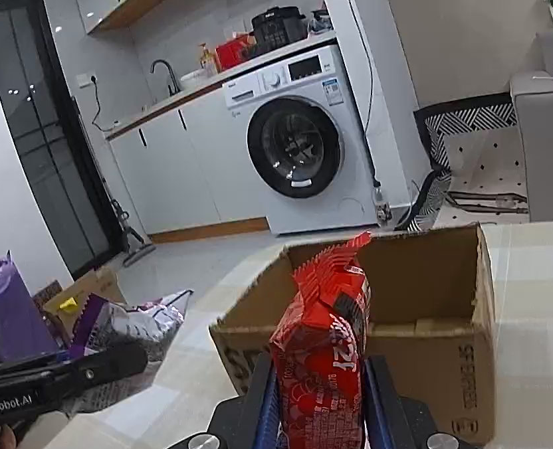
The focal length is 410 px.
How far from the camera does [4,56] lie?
274.1 centimetres

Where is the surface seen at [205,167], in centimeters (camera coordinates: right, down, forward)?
(-51.9, -41.9, 294.1)

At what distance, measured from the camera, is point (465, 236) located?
0.35 metres

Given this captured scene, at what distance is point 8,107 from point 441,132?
3427mm

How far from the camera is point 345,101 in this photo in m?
2.15

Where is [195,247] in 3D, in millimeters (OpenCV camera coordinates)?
(-632, 171, 3148)

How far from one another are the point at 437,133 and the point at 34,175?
3.19 meters

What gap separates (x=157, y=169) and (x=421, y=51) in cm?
219.9

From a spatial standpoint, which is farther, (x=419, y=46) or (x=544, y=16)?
(x=419, y=46)

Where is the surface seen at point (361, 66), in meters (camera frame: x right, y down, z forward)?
(0.430, -0.853, 2.027)

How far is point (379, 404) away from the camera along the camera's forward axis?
9.1cm

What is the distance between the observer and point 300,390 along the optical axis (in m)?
0.10

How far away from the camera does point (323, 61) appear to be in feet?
6.88

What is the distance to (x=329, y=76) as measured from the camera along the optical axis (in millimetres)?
2119

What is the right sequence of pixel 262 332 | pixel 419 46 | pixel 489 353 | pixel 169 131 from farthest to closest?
pixel 169 131 → pixel 419 46 → pixel 262 332 → pixel 489 353

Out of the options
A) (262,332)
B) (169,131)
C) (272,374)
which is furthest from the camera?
(169,131)

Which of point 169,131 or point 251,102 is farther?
point 169,131

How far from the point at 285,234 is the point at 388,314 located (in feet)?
7.58

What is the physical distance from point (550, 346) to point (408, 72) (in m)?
2.65

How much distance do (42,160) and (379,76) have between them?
2.76m

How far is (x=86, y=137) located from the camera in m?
3.30

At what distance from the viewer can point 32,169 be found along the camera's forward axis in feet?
9.85

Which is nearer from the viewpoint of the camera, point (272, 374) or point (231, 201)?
point (272, 374)
